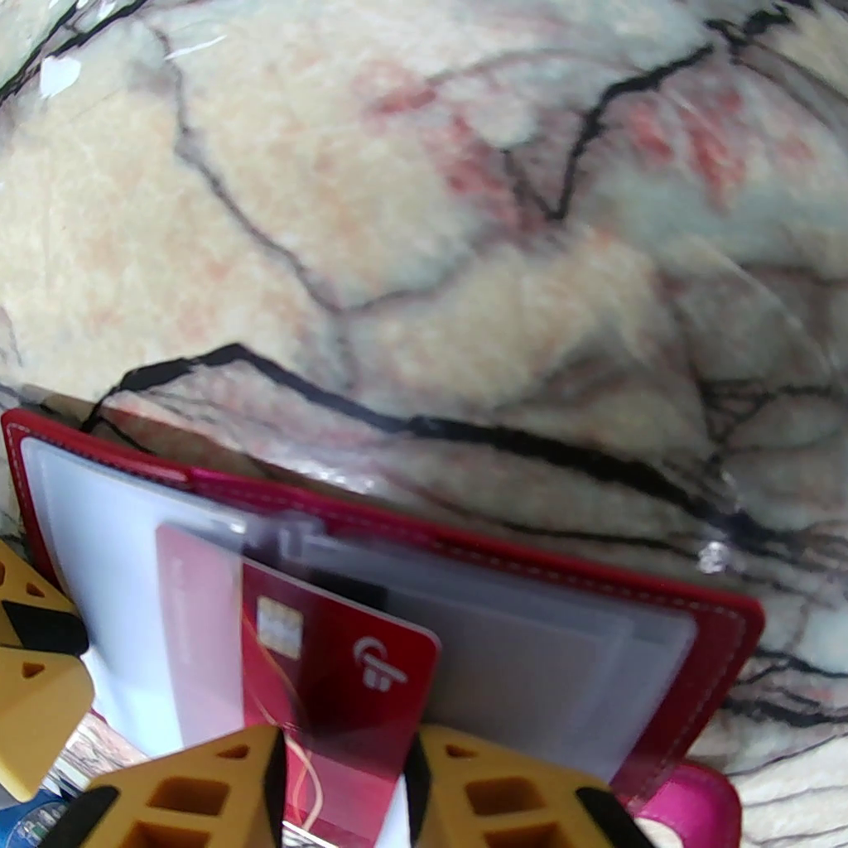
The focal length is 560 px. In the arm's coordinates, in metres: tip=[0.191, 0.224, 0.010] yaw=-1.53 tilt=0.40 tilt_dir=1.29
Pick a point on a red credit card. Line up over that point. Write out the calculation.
Red credit card: pixel (337, 661)
Going straight down, the gripper lands at: (363, 704)
Offset right in the image ≈ -0.004 m
Offset up in the image ≈ 0.012 m
Image right, in the arm's axes = (cos(yaw), sin(yaw)) = (cos(-1.53), sin(-1.53)) = (0.041, -0.999)
Image up, in the arm's axes = (-sin(yaw), cos(yaw)) = (0.999, 0.041)
Move = offset right * image right + offset up * image up = -0.004 * (0.041, -0.999) + 0.012 * (0.999, 0.041) = (0.012, 0.004) m
New position = tip + move = (0.191, 0.224) + (0.012, 0.004) = (0.203, 0.228) m
Distance to move = sqrt(0.012^2 + 0.004^2) = 0.013 m
Lined up before the move (within 0.02 m)? 0.013 < 0.02, so yes
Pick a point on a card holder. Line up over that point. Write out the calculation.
Card holder: pixel (717, 653)
Going straight down, the gripper lands at: (363, 704)
Offset right in the image ≈ 0.058 m
Offset up in the image ≈ 0.020 m
Image right, in the arm's axes = (cos(yaw), sin(yaw)) = (cos(-1.53), sin(-1.53)) = (0.041, -0.999)
Image up, in the arm's axes = (-sin(yaw), cos(yaw)) = (0.999, 0.041)
Move = offset right * image right + offset up * image up = 0.058 * (0.041, -0.999) + 0.020 * (0.999, 0.041) = (0.022, -0.057) m
New position = tip + move = (0.191, 0.224) + (0.022, -0.057) = (0.213, 0.167) m
Distance to move = sqrt(0.022^2 + (-0.057)^2) = 0.061 m
Lined up before the move (within 0.02 m)? 0.061 >= 0.02, so no
